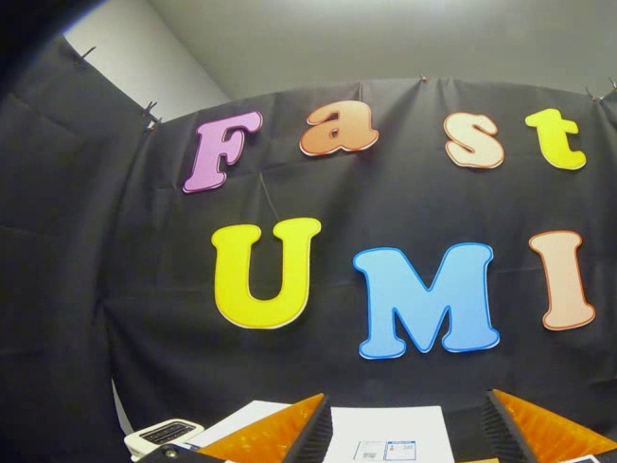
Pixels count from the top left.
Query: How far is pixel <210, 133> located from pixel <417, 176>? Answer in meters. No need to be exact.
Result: 0.72 m
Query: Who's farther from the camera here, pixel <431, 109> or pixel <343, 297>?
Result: pixel <431, 109>
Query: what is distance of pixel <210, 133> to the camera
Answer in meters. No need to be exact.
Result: 0.99 m
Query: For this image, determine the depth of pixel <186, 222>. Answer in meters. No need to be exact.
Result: 0.90 m
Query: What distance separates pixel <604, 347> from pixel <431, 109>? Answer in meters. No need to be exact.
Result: 0.96 m
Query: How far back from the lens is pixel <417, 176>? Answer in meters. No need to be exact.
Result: 0.77 m
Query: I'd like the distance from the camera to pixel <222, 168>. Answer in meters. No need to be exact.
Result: 0.94 m
